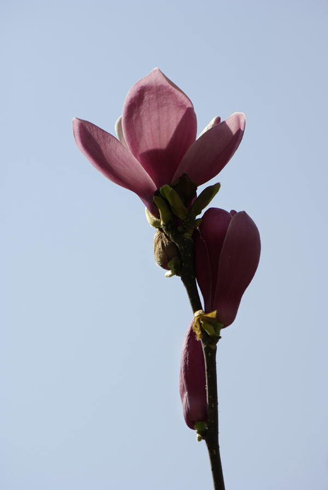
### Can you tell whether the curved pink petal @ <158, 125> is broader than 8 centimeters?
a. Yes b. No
b.

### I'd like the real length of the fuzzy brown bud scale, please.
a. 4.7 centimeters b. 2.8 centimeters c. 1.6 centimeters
b.

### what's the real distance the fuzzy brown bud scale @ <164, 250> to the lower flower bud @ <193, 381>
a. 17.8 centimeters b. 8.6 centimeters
b.

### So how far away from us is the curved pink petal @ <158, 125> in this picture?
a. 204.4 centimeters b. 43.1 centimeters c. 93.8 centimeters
b.

